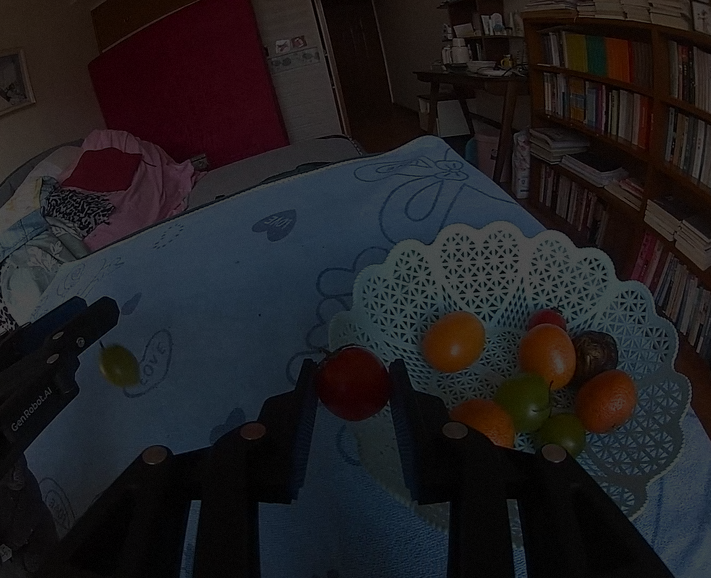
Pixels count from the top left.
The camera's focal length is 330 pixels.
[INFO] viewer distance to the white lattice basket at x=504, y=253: 0.231 m.
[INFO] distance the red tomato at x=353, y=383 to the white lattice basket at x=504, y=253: 0.177 m.
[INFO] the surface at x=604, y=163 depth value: 1.140 m.
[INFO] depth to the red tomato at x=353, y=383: 0.110 m.
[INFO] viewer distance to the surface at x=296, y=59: 2.656 m.
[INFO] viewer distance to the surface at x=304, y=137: 3.074 m.
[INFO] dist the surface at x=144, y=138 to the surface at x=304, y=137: 1.650 m.
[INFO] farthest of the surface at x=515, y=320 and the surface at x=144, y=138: The surface at x=144, y=138.
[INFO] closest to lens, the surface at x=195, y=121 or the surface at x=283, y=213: The surface at x=283, y=213.
